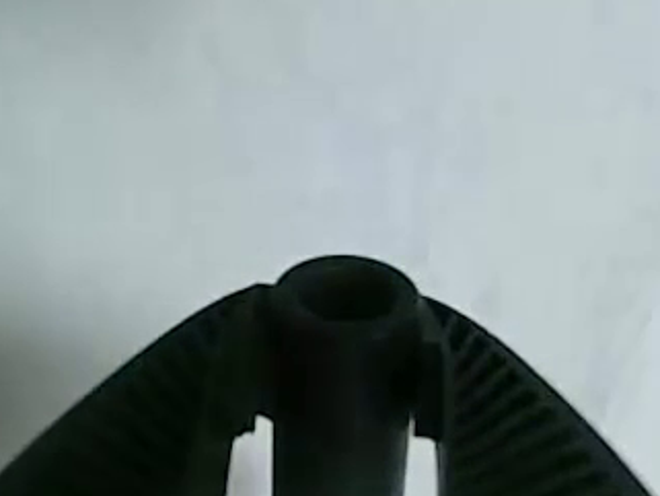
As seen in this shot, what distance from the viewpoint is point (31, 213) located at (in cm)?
24.1

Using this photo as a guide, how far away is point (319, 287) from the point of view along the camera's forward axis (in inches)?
5.32

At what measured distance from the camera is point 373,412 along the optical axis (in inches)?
5.05

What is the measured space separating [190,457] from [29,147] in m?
0.16

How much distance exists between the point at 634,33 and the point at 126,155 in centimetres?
13.4

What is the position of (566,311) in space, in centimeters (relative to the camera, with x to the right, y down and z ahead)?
(6.4, 1.7, 24.8)

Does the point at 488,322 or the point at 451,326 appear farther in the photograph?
the point at 488,322

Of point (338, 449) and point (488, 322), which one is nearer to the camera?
point (338, 449)

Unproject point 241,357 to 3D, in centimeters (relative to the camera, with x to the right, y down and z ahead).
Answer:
(-1.1, 1.4, 12.1)

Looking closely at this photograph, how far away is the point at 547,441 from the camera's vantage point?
0.10 meters

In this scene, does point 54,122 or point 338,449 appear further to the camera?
point 54,122

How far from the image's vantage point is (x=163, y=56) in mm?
234

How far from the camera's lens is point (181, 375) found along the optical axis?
0.376 ft

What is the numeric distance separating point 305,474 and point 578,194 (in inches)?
5.32

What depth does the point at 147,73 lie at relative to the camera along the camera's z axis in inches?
9.25

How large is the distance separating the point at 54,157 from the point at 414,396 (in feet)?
0.47

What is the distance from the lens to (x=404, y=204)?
242 mm
